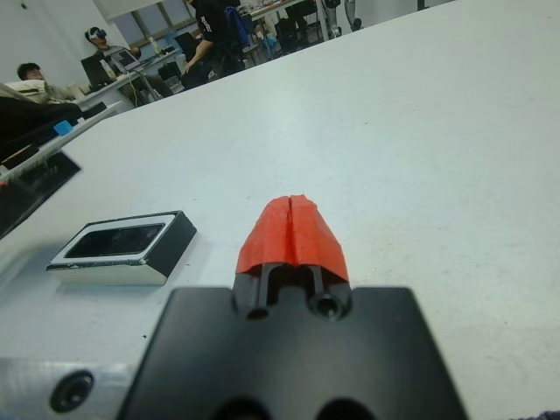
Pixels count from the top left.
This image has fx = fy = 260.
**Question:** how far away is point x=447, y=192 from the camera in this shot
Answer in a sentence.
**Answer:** I'd estimate 5.6 inches.

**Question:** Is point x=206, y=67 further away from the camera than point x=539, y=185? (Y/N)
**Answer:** Y

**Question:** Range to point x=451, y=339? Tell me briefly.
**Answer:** 3.6 inches.

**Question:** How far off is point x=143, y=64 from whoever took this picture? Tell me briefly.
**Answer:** Maybe 94.6 inches.

